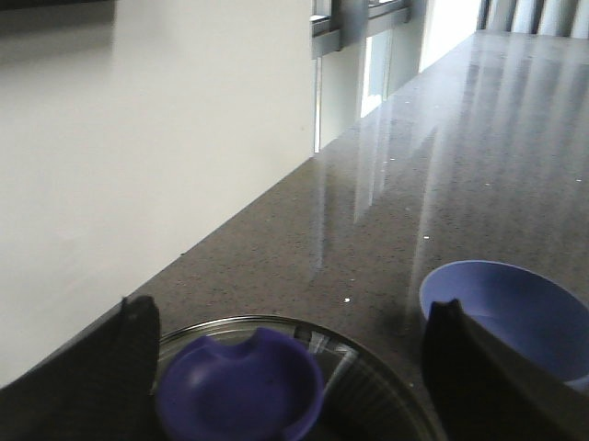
Question: Which one is closer to the lens, the spot at (511, 387) or the spot at (363, 317), in this image?
A) the spot at (511, 387) B) the spot at (363, 317)
Answer: A

Question: Find the distance between the spot at (62, 16) and the camera.
A) 0.64 meters B) 0.35 meters C) 0.11 meters D) 0.19 meters
Answer: B

Question: Using depth, how far is the spot at (511, 387) from the spot at (62, 16)?
A) 0.39 meters B) 0.26 meters
Answer: A

Question: Which of the spot at (253, 384) or the spot at (213, 273) is the shorter distance from the camera?
A) the spot at (213, 273) B) the spot at (253, 384)
Answer: B

Question: For this photo, is the spot at (477, 222) or the spot at (208, 86) closer to the camera?
A) the spot at (208, 86) B) the spot at (477, 222)
Answer: A

Question: how far the spot at (363, 317) from the spot at (253, 384)
A) 0.62 meters B) 0.31 meters C) 0.15 meters D) 0.08 meters
Answer: B

